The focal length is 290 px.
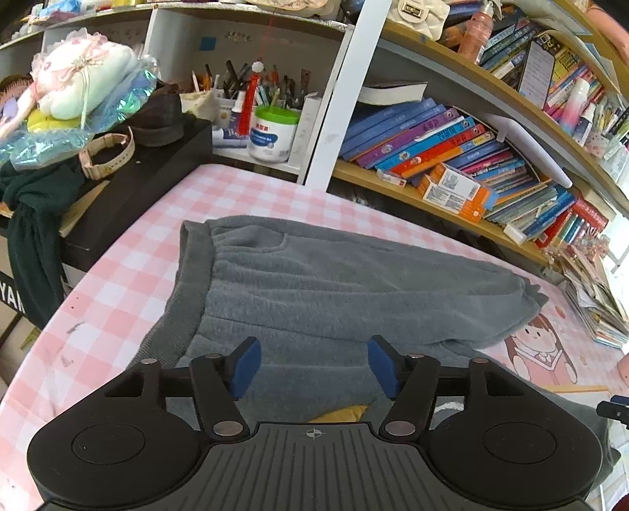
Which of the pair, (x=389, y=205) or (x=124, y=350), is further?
(x=389, y=205)

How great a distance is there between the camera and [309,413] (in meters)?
0.189

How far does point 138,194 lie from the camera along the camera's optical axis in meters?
0.302

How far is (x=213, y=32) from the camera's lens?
53.3 centimetres

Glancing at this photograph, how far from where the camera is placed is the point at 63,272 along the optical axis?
0.254 meters

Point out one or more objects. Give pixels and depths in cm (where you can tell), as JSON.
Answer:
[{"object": "black keyboard stand", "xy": [130, 185], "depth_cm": 30.2}, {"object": "bookshelf", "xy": [452, 157], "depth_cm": 52.1}, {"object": "pink checked table cover", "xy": [118, 283], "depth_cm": 23.1}, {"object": "dark garment", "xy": [28, 236]}]

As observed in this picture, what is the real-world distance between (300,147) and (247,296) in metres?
0.396

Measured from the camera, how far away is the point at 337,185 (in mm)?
547

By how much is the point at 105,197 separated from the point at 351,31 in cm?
45.7

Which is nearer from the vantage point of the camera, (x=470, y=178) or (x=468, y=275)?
(x=468, y=275)

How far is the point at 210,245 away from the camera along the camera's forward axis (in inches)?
10.60

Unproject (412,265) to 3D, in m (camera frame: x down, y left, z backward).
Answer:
(-0.008, -0.134, -0.389)

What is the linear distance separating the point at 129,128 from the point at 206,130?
0.152 m

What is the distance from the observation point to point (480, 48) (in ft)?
1.086

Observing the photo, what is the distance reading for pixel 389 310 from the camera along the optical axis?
0.887ft

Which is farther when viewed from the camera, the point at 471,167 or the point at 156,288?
the point at 471,167

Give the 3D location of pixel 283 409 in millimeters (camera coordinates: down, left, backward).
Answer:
(95, 21, -185)

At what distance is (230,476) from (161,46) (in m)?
0.708
